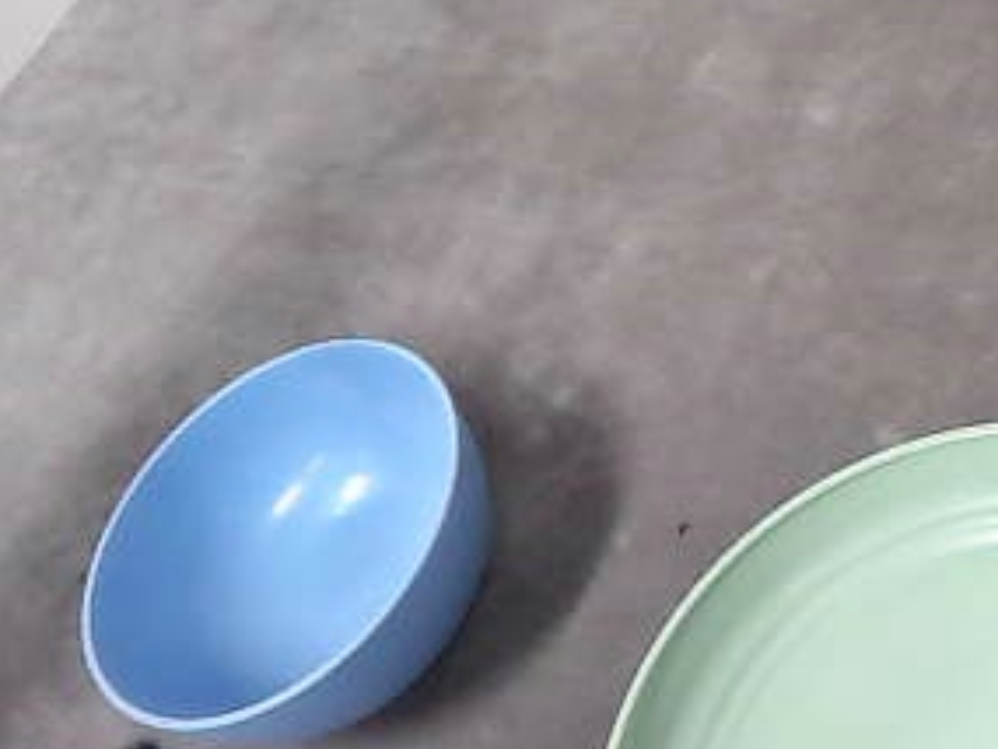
If the robot grabbed at the view's centre and missed the blue bowl seen at [288, 540], which way should the next attempt move, right or left?
(A) left
(B) right
Answer:
A
After turning this image 90 degrees to the left, is the blue bowl seen at [288, 540] in the top or bottom half?
(A) top
(B) bottom
Answer:
B
